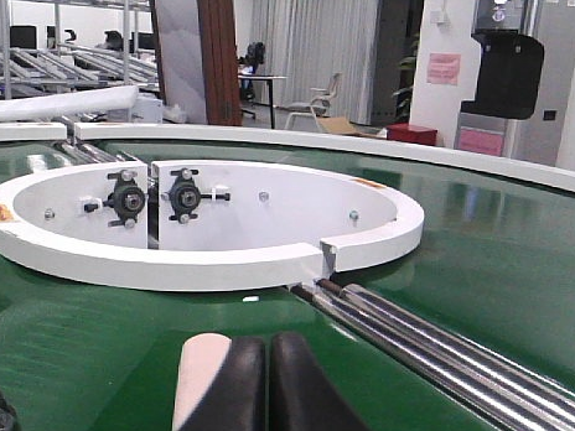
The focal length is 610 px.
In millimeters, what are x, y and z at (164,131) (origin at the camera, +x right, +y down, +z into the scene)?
(-351, -239, 1728)

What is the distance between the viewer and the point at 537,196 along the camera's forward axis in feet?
4.190

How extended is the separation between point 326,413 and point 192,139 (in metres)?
1.707

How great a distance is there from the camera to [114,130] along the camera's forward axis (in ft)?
5.419

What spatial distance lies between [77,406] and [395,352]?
283 millimetres

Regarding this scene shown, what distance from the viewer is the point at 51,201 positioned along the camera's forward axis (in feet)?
3.176

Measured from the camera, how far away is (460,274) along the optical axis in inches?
31.05

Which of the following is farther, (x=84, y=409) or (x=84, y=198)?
(x=84, y=198)

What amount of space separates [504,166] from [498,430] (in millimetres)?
1127

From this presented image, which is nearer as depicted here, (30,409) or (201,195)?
(30,409)

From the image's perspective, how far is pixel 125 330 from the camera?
1.842 feet

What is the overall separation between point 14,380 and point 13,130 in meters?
1.152

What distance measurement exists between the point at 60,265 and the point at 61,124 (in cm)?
103.5

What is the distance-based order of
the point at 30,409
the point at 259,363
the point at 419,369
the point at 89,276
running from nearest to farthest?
the point at 259,363
the point at 30,409
the point at 419,369
the point at 89,276

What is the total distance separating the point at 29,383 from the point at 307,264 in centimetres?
33.0

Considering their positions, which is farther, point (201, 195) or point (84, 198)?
point (201, 195)

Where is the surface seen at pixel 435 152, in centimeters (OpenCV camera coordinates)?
(38.6, -16.4, 161.7)

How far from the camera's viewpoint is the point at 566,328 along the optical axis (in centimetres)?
64.7

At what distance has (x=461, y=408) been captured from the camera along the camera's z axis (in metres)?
0.486

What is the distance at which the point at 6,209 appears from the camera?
2.541ft

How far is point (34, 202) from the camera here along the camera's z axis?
0.918m

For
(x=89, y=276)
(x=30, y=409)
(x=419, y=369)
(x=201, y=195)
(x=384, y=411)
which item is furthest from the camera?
(x=201, y=195)

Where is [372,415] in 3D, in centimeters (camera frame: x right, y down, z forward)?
(6.4, 15.2, 46.6)
